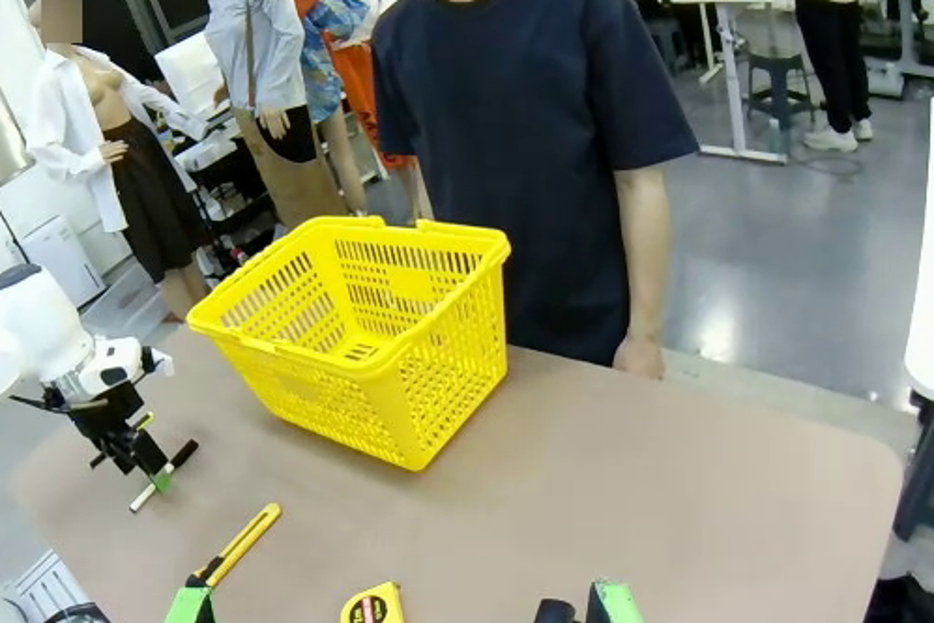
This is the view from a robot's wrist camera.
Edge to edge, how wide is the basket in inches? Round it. 13 inches
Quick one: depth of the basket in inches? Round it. 39 inches
